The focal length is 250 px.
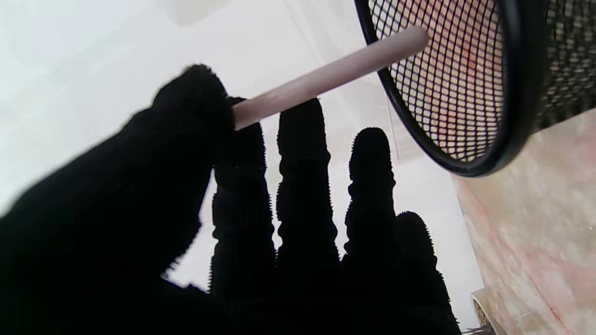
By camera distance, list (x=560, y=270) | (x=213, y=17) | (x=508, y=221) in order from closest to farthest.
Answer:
1. (x=560, y=270)
2. (x=508, y=221)
3. (x=213, y=17)

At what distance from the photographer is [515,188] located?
236mm

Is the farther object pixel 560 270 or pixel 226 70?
pixel 226 70

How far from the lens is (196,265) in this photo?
42.3 centimetres

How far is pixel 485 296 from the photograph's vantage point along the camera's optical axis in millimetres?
454

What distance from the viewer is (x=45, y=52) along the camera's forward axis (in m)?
0.293

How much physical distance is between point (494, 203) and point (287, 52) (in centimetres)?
30.4

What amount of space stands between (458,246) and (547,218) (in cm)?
26.2

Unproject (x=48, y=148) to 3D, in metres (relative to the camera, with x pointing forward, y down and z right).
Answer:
(0.330, -0.031, -0.334)

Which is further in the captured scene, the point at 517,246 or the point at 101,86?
the point at 101,86

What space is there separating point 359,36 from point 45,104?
1.323 ft

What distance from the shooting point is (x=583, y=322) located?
0.698 feet

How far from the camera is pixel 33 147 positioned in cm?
32.7

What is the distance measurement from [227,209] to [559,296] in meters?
0.318

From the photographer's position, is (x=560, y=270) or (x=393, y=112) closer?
(x=560, y=270)

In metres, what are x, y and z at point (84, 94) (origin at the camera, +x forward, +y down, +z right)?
(0.313, -0.096, -0.271)

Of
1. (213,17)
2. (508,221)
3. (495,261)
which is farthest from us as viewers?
(495,261)

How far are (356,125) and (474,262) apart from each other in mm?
339

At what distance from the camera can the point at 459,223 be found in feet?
1.402

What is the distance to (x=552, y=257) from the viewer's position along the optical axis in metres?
0.221

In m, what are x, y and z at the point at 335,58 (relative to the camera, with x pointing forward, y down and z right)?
(0.331, -0.148, 0.044)

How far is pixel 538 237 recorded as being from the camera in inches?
9.03

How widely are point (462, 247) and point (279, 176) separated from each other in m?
0.345
